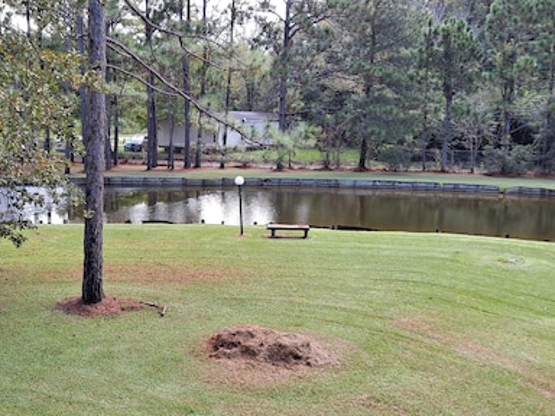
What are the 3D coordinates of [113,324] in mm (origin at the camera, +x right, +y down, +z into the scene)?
(-1976, 1402, 7181)

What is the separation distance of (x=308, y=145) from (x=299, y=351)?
15.5 ft

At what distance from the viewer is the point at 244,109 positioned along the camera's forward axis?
168ft

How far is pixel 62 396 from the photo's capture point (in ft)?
17.3

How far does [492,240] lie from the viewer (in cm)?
1407

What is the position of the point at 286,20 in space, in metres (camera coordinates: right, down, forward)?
(0.46, -9.79, 31.96)

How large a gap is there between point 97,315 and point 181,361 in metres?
1.76

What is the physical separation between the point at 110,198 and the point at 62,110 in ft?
59.6

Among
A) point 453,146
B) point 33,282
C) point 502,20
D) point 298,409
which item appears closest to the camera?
point 298,409

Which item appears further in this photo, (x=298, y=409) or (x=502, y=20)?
(x=502, y=20)

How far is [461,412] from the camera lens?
5.47 meters

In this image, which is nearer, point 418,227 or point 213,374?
point 213,374

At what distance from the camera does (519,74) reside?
31885mm

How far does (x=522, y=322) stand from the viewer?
26.9 feet

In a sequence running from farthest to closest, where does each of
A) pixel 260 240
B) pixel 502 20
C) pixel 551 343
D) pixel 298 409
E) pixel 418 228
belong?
pixel 502 20 > pixel 418 228 > pixel 260 240 > pixel 551 343 > pixel 298 409

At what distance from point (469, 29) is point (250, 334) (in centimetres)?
3106

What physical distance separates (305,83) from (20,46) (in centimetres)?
2798

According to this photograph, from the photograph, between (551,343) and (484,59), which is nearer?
(551,343)

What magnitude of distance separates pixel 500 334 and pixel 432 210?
53.6 ft

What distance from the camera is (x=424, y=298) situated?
357 inches

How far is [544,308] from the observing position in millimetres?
8918

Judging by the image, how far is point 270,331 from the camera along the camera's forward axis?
672 cm

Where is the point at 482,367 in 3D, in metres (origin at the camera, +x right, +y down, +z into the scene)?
(2.11, 1.66, 6.53)
